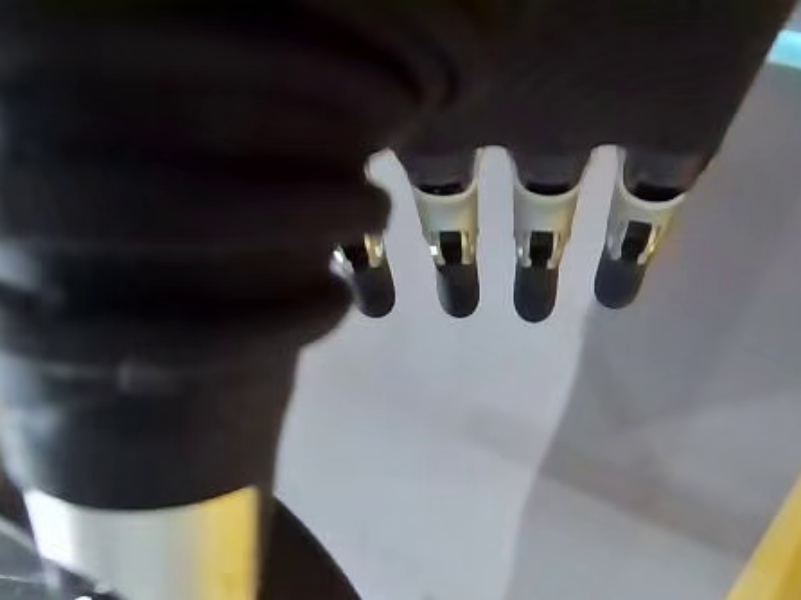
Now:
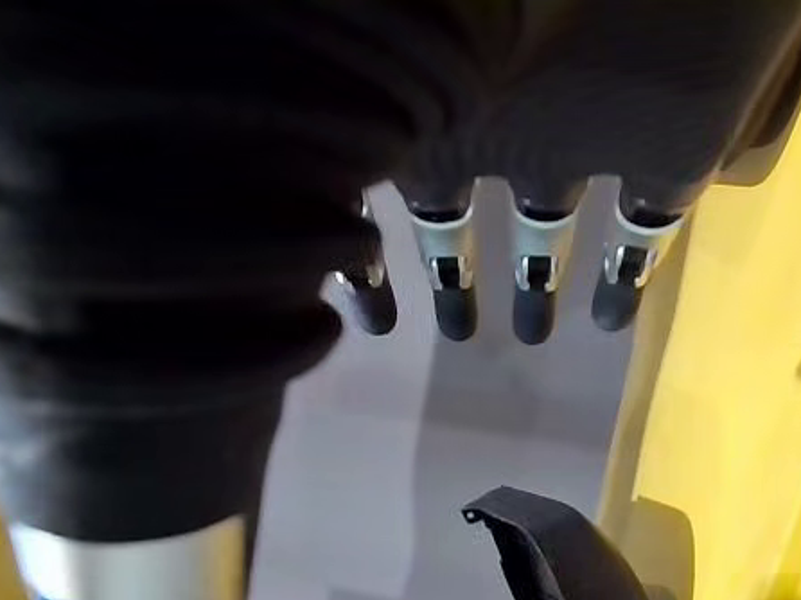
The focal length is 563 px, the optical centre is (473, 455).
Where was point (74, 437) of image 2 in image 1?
on the gripper
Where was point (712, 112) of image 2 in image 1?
on the gripper
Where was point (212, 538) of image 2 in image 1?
on the gripper
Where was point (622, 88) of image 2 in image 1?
on the gripper
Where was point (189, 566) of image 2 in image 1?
on the gripper
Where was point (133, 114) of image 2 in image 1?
on the gripper
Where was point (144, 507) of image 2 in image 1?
on the gripper
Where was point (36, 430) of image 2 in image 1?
on the gripper
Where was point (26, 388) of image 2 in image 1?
on the gripper
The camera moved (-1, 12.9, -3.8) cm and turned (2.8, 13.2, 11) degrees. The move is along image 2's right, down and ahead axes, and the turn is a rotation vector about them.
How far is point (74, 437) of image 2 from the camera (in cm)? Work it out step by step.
Match in image 1: it moves with the camera, so can't triangulate
Estimated depth: about 5.6 cm
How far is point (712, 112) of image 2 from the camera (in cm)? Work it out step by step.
Match in image 1: it moves with the camera, so can't triangulate
Estimated depth: about 8.0 cm
